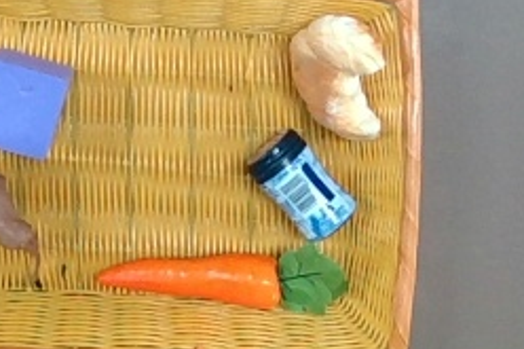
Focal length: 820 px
If the cube at <24, 89>'s image x-coordinate (increasing rightward) were mistakenly reported using the carrot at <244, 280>'s, would the value be too large or too small?
Answer:
Too large.
To correct an aim that landed on the croissant when the cube at <24, 89> was the target, which way in the image should it move, right or left?
Answer:
Left.
With a single light equally far from each, which of the cube at <24, 89> or the yellow basket at <182, 89> would shade a tinier patch of the surface behind it?
Answer:
The cube.
If each were laid down on its own shelf, which would need the longer shelf, the cube at <24, 89> or the yellow basket at <182, 89>?
Answer:
The yellow basket.
Pushing it toward the image centre, which direction does the yellow basket at <182, 89> go: left or right?
Answer:
Right.
Which way would you flick the croissant, left or right from the camera's view, to widen its gap to the carrot?
Answer:
Right.
